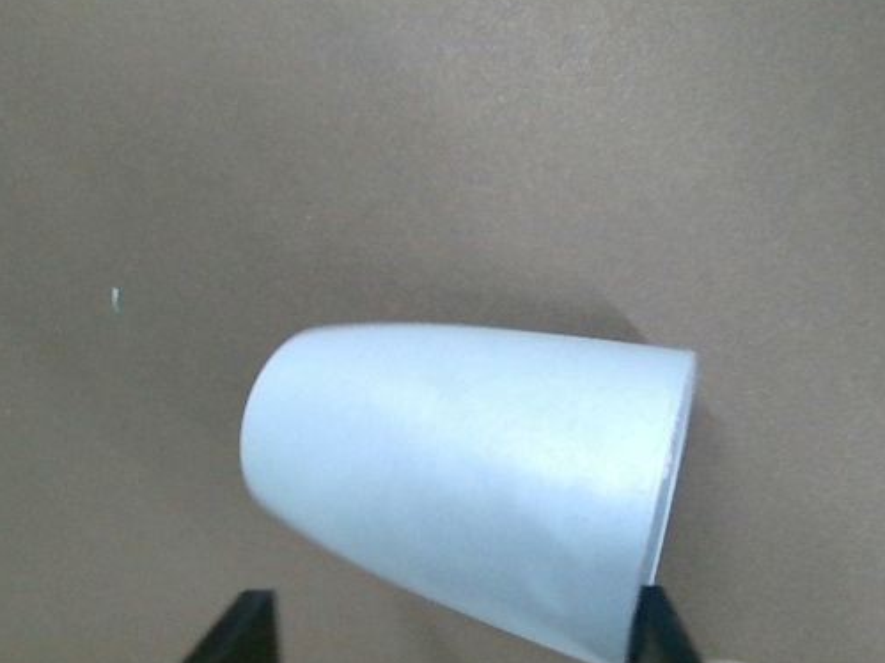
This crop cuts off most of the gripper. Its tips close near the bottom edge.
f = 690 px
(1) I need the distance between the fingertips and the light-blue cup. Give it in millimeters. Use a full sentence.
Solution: The light-blue cup lies roughly 53 mm from the fingertips.
